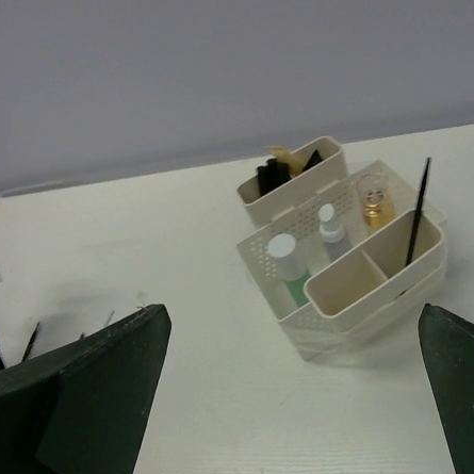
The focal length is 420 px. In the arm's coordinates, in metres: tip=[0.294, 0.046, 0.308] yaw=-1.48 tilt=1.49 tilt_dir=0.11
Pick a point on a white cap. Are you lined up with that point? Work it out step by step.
White cap: at (284, 252)
Where the gripper would land if lowered vertically: (384, 465)
Gap right in the picture ≈ -0.065 m
Gap up in the picture ≈ 0.177 m
Picture right, in the arm's axes = (cos(yaw), sin(yaw)) = (cos(-1.48), sin(-1.48)) = (0.091, -0.996)
Picture up, in the arm's axes = (-sin(yaw), cos(yaw)) = (0.996, 0.091)
Move = gap right × picture right + gap up × picture up = -0.065 × (0.091, -0.996) + 0.177 × (0.996, 0.091) = (0.170, 0.081) m
Target = tip + move = (0.294, 0.046) + (0.170, 0.081) = (0.464, 0.127) m
Distance to move = √(0.170² + 0.081²) = 0.188 m
Lined up (within 0.02 m)? 0.188 ≥ 0.02, so no
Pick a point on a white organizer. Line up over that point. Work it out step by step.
White organizer: at (317, 330)
Where the gripper would land if lowered vertically: (384, 465)
Gap right in the picture ≈ -0.041 m
Gap up in the picture ≈ 0.103 m
Picture right, in the arm's axes = (cos(yaw), sin(yaw)) = (cos(-1.48), sin(-1.48)) = (0.091, -0.996)
Picture up, in the arm's axes = (-sin(yaw), cos(yaw)) = (0.996, 0.091)
Move = gap right × picture right + gap up × picture up = -0.041 × (0.091, -0.996) + 0.103 × (0.996, 0.091) = (0.099, 0.050) m
Target = tip + move = (0.294, 0.046) + (0.099, 0.050) = (0.393, 0.096) m
Distance to move = √(0.099² + 0.050²) = 0.111 m
Already lined up (within 0.02 m)? 0.111 ≥ 0.02, so no
